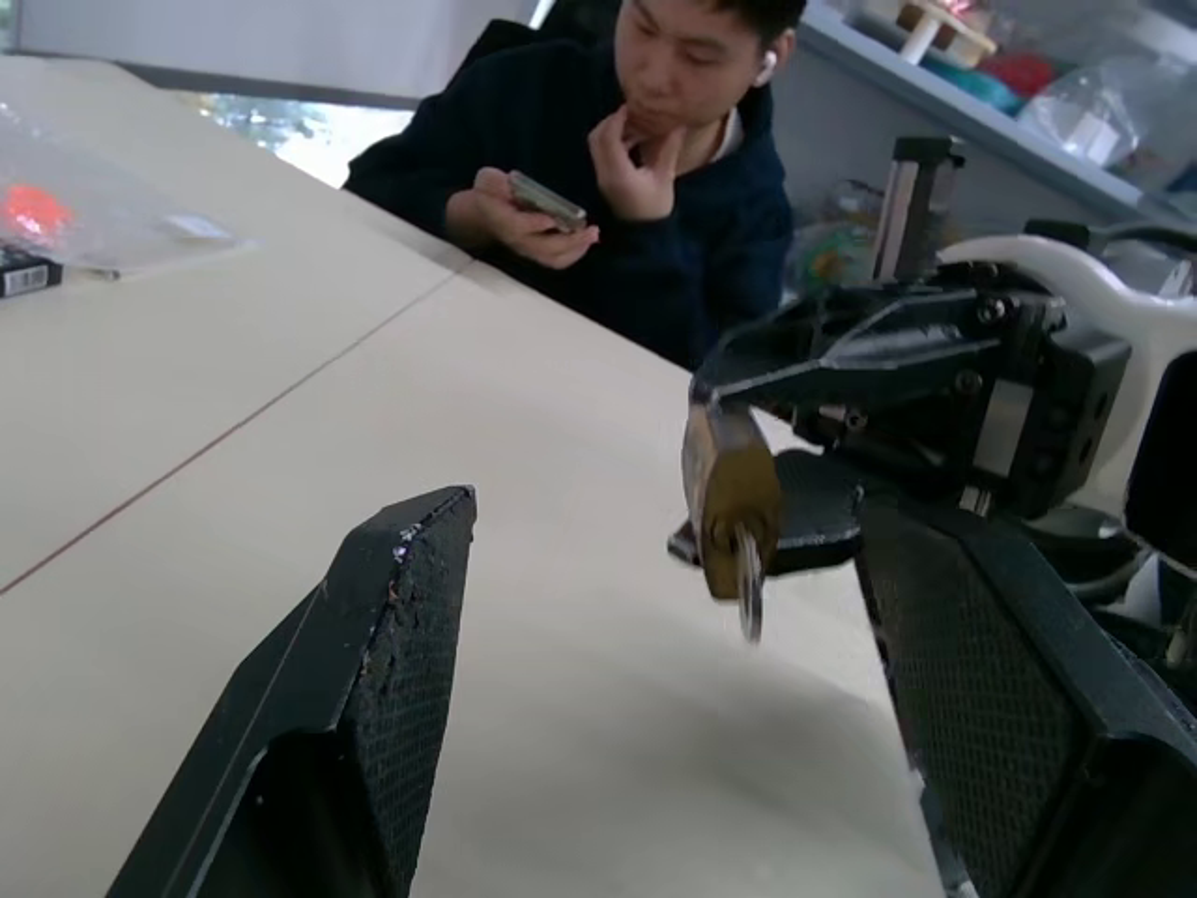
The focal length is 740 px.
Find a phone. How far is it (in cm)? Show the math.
Location: (533, 197)
Edge pixels: (511, 184), (583, 226)
Apparent size = √((583 - 511)² + (226 - 184)²) = 83 px
Physical size ≈ 7.5 cm
Distance from the camera = focal length × physical size / apparent size = 740 × 7.5 / 83 = 66.9 cm
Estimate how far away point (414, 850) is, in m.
0.07
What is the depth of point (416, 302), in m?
0.55
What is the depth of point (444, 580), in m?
0.09
